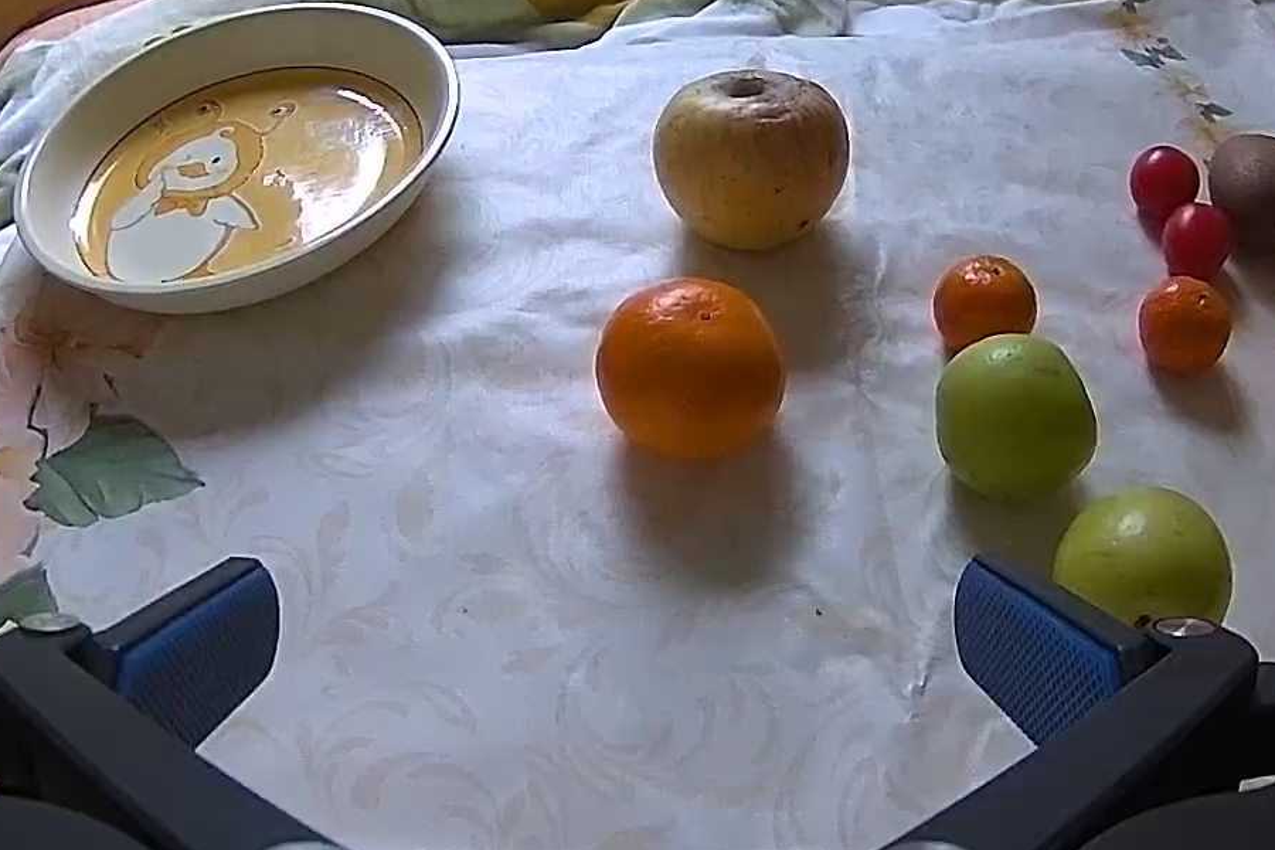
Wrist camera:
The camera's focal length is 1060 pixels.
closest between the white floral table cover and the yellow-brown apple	The white floral table cover
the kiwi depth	36.0 cm
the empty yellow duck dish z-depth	43.7 cm
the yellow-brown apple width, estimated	6.9 cm
